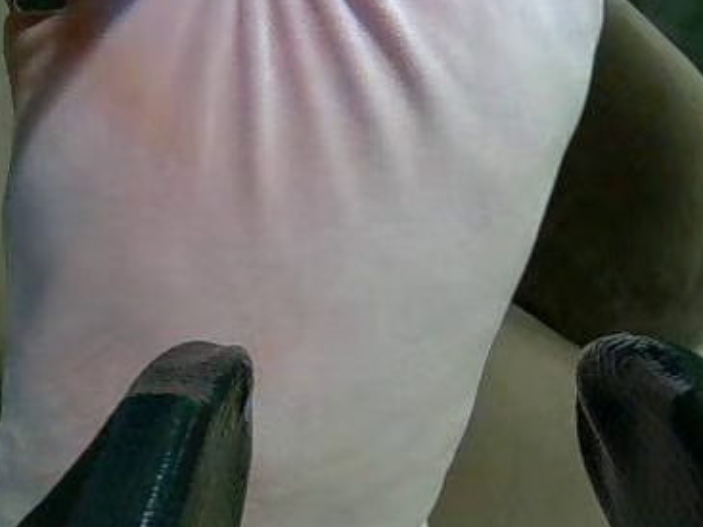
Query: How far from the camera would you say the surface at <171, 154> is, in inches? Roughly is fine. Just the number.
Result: 11
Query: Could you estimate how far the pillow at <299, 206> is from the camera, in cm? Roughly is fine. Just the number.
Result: 29
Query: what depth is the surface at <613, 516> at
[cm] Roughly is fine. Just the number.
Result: 9
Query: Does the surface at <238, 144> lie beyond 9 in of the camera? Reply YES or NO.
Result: YES
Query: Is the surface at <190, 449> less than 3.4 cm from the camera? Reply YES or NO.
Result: NO
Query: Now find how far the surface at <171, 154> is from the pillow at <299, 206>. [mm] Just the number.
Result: 50
